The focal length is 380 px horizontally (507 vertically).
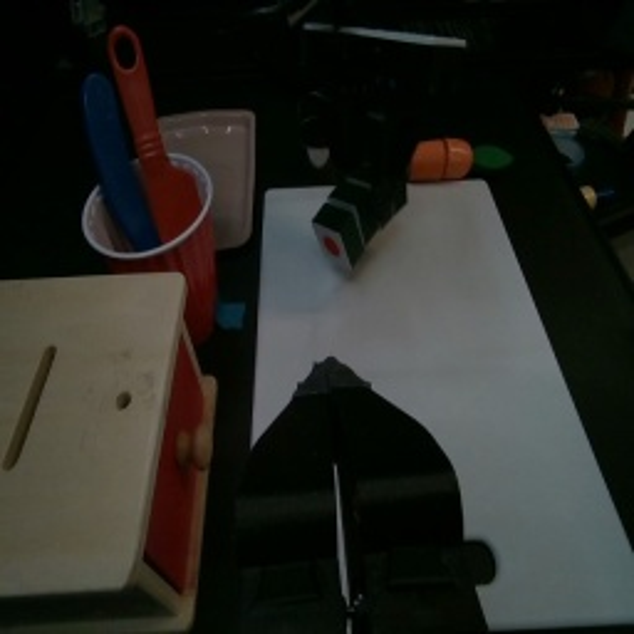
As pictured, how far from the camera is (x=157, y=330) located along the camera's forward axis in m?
0.210

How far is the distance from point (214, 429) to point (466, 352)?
211mm

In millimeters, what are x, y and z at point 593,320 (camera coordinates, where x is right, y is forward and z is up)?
(244, 337, -1)

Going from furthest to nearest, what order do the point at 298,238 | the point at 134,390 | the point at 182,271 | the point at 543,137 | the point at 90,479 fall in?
the point at 543,137 > the point at 298,238 > the point at 182,271 > the point at 134,390 > the point at 90,479

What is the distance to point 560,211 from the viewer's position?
1.353 ft

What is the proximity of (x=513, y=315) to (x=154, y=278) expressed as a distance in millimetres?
296

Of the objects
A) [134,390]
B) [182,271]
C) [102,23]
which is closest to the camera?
[134,390]

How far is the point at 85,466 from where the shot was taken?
0.173 metres

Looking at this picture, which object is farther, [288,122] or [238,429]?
[288,122]

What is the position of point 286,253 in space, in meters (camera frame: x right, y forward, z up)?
(-0.034, 0.386, 0.049)

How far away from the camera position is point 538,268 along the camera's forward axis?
37.2 centimetres

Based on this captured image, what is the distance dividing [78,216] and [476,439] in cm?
43.6

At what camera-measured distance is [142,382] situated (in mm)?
195

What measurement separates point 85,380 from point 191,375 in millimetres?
69

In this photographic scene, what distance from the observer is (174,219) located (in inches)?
11.89

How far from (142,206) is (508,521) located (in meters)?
0.308

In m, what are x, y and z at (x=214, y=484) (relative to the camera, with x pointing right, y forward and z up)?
(-0.075, 0.271, -0.088)

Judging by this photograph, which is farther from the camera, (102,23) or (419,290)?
(102,23)

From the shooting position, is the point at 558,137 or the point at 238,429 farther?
the point at 558,137

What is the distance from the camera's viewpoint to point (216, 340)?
334mm

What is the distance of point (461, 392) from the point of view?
30.3 cm

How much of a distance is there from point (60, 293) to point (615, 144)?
942 mm

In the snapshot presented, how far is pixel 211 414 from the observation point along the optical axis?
281 mm
